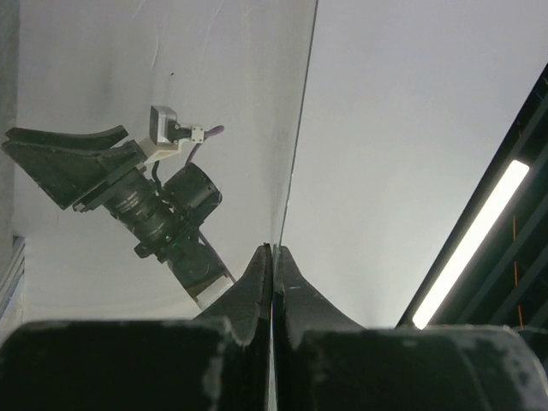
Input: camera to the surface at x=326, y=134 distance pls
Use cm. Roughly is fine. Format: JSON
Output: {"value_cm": 71}
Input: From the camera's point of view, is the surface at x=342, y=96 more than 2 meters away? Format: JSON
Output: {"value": false}
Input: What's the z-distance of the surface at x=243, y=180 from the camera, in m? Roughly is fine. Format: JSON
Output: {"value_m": 0.71}
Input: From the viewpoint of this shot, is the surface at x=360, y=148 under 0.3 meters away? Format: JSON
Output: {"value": false}
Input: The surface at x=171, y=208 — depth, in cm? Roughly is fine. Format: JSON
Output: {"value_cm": 49}
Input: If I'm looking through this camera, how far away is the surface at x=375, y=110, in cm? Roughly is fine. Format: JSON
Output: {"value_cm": 71}
